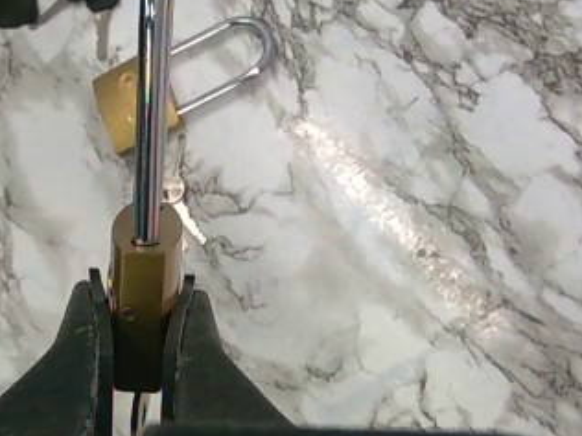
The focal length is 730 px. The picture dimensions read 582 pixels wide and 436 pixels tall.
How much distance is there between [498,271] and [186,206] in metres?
0.172

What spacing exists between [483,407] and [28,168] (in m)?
0.307

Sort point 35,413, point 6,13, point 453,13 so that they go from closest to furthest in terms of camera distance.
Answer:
point 35,413 < point 6,13 < point 453,13

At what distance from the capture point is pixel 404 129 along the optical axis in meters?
0.403

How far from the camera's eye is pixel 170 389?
0.307 ft

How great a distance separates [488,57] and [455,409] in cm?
18.3

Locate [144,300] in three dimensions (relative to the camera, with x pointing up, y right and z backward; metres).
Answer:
(-0.014, -0.024, -0.119)

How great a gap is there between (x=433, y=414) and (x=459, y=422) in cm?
1.2

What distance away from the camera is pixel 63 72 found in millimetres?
472

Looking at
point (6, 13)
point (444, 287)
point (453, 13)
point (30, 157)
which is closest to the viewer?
point (6, 13)

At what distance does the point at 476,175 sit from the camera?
388 mm

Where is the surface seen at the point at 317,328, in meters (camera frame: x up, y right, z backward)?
(-0.058, 0.013, -0.388)

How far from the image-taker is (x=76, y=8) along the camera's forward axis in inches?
18.98

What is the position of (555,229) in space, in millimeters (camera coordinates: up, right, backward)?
(-5, 126, -372)

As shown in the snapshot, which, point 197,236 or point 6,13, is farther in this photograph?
point 197,236

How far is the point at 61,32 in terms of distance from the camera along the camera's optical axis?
48.1 cm

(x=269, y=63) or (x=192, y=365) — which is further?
(x=269, y=63)

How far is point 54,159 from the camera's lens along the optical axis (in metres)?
0.457

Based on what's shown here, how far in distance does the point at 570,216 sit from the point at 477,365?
0.278ft

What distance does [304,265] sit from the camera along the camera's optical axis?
0.398 m

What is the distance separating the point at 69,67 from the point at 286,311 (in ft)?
0.738

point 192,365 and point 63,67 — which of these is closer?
point 192,365

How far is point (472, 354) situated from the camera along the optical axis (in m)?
0.367
